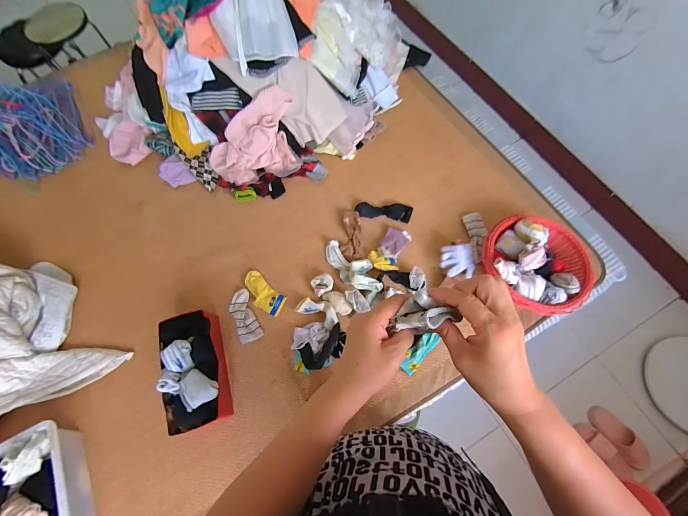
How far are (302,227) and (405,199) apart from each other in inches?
13.97

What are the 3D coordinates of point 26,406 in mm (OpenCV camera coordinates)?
(-830, 387, 799)

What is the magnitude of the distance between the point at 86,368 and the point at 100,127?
2.726 ft

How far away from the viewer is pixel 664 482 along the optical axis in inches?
41.61

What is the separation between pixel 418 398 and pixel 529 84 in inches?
59.59

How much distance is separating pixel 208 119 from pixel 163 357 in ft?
2.46

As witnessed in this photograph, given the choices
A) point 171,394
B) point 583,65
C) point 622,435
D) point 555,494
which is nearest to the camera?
point 555,494

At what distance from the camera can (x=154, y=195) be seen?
3.454ft

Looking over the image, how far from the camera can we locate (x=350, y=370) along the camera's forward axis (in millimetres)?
318

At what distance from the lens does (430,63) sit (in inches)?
48.11

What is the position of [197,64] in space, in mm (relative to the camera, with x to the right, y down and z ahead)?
(-434, -571, 904)

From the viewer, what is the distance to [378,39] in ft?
3.52

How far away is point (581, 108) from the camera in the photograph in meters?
1.30

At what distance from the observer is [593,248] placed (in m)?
0.93

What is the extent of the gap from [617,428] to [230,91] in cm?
175.7

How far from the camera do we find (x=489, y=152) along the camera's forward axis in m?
1.07

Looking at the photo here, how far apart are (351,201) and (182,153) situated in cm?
60.9

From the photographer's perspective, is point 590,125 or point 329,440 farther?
point 590,125

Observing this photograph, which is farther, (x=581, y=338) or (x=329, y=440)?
(x=581, y=338)

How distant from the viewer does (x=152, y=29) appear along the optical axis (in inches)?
36.03

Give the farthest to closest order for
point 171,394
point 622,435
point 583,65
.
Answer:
1. point 583,65
2. point 622,435
3. point 171,394

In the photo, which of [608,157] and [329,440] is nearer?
[329,440]

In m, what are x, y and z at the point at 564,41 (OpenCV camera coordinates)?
(0.898, -0.879, 1.244)
